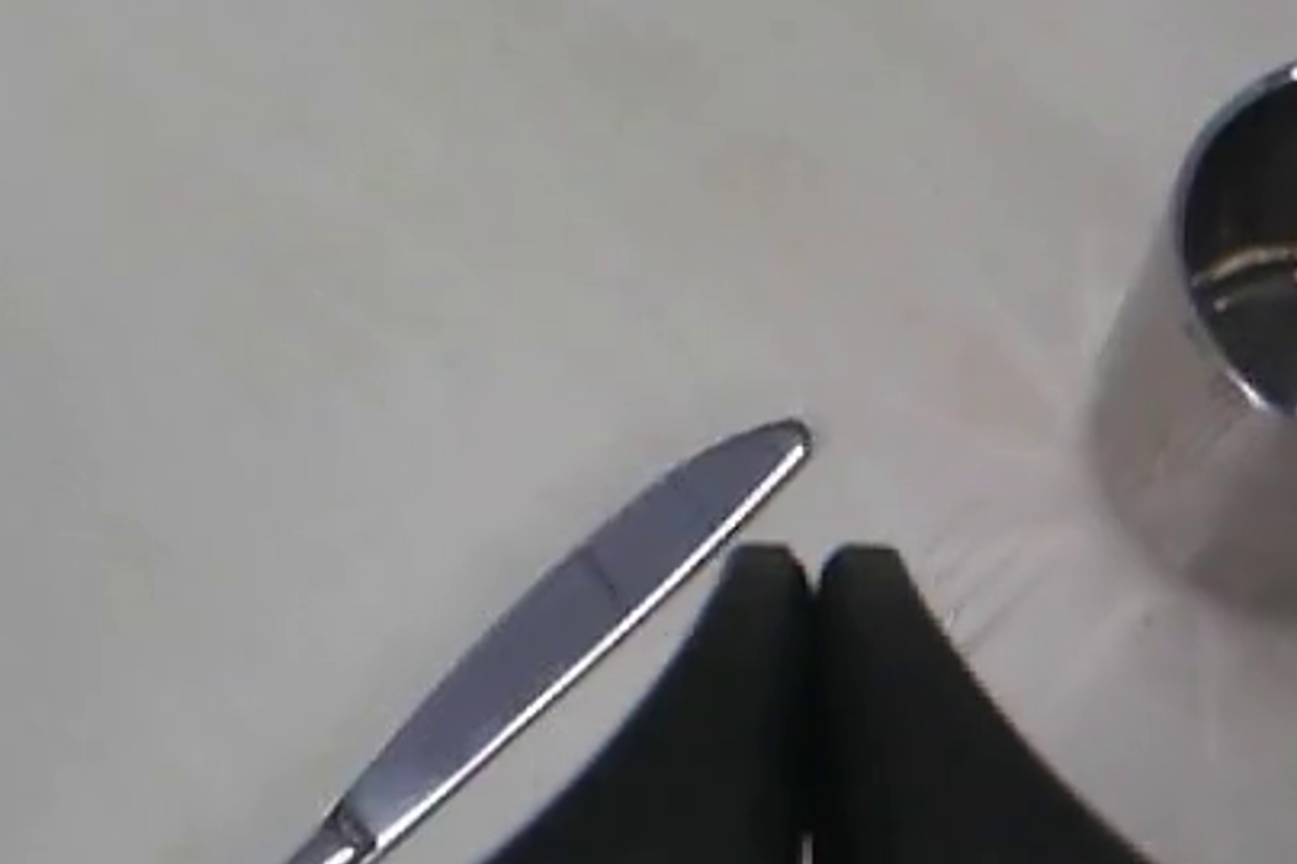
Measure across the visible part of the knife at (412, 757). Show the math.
Real size ≈ 1.3 cm
Edge pixels: (393, 737), (448, 795)
Size in the image = √((448 − 393)² + (795 − 737)²) = 80 px
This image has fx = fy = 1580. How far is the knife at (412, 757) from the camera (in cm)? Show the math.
Distance = focal length × real size ÷ size in the image = 1580 × 1.3 ÷ 80 = 25.7 cm
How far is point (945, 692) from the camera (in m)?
0.092
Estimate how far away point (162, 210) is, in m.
0.309
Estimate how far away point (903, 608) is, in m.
0.104
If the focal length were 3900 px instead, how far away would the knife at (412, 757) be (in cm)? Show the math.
Distance = focal length × real size ÷ size in the image = 3900 × 1.3 ÷ 80 = 63.4 cm
